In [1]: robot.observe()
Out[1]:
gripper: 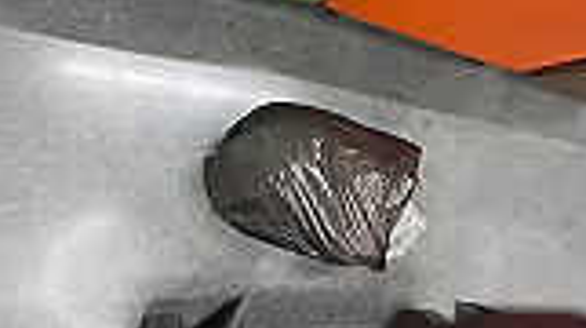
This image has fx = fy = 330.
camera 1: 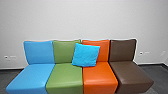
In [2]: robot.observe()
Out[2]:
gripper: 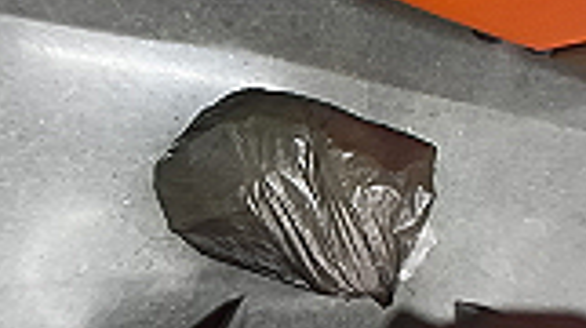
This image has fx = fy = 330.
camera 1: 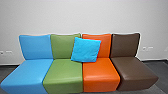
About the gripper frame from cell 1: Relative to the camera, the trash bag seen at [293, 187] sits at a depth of 0.485 metres.
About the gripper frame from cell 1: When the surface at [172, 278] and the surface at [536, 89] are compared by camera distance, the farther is the surface at [536, 89].
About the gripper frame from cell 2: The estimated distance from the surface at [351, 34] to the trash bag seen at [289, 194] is 0.431 metres.
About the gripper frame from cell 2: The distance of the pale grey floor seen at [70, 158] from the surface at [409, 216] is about 0.460 metres.
